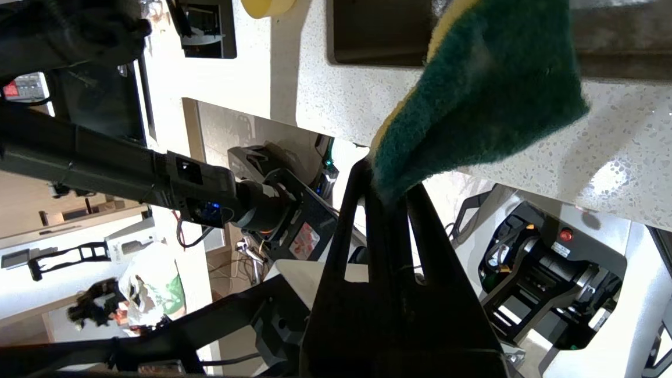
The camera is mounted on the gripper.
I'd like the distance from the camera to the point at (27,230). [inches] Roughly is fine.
110 in
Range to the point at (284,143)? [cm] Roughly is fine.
227 cm
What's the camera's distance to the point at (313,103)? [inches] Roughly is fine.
22 in
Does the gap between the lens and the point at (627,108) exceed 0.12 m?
yes
